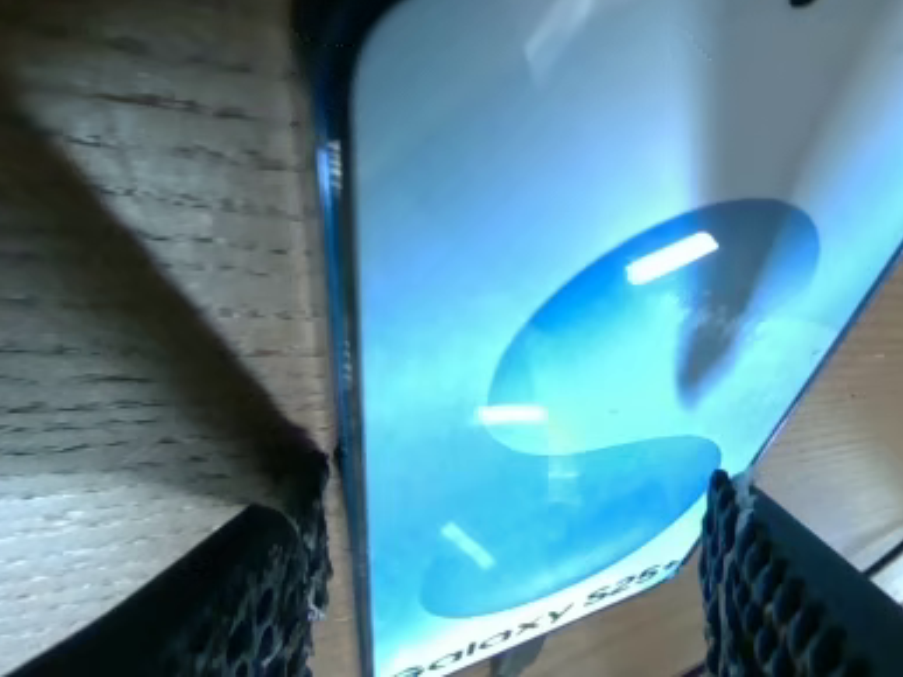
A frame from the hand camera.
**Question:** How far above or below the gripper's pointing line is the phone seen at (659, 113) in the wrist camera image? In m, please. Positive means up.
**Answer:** 0.056

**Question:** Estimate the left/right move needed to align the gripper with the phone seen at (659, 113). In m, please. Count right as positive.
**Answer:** 0.012

